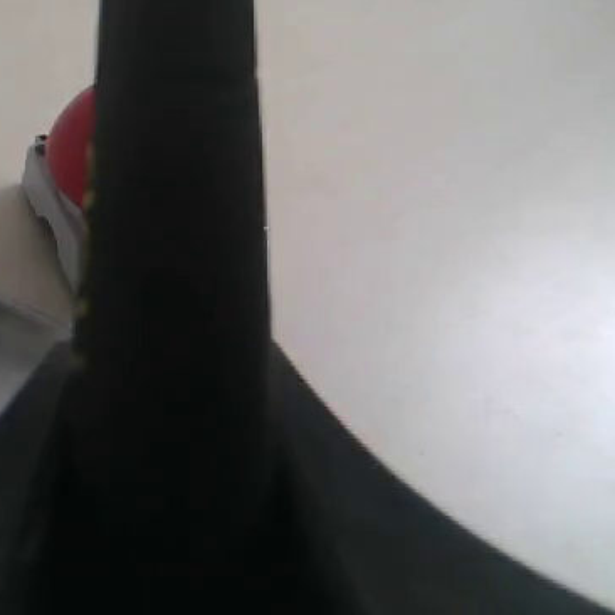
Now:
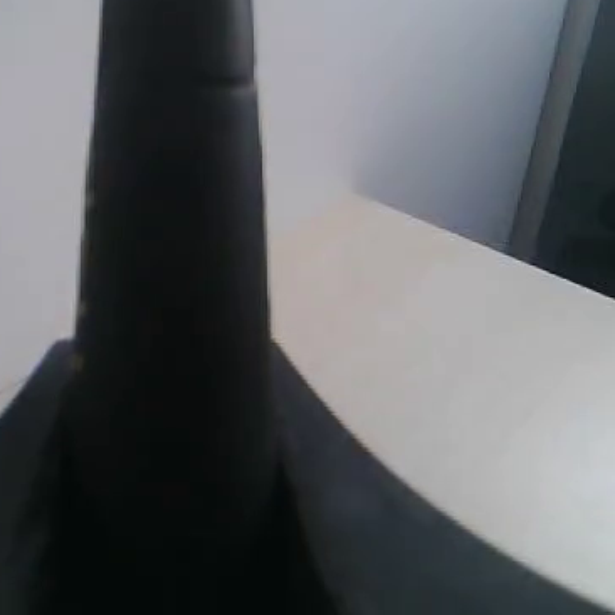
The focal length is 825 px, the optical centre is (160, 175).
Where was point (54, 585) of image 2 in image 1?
on the gripper
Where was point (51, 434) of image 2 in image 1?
on the gripper
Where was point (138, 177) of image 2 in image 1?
moved
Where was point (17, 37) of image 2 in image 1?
out of view
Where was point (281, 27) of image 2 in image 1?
out of view
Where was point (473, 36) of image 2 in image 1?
out of view
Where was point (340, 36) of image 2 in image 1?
out of view
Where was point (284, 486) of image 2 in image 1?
on the gripper
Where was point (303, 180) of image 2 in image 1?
out of view
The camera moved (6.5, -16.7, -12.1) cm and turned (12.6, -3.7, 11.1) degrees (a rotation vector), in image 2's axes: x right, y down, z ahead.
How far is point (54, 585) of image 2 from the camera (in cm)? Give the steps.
In image 1: it moves with the camera, so can't triangulate
Estimated depth ~ 6.1 cm
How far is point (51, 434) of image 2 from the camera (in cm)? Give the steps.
In image 1: it moves with the camera, so can't triangulate
Estimated depth ~ 8.7 cm
